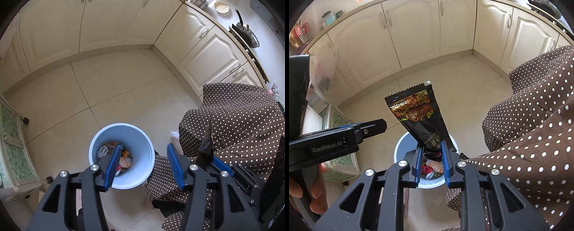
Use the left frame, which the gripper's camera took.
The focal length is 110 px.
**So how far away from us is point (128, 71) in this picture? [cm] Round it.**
About 85 centimeters from the camera.

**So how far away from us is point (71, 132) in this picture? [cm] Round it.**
About 52 centimeters from the camera.

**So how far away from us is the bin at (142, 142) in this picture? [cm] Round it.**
About 44 centimeters from the camera.

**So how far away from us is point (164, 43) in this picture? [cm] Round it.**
About 98 centimeters from the camera.

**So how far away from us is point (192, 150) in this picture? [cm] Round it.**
About 34 centimeters from the camera.

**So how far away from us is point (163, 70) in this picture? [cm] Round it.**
About 105 centimeters from the camera.

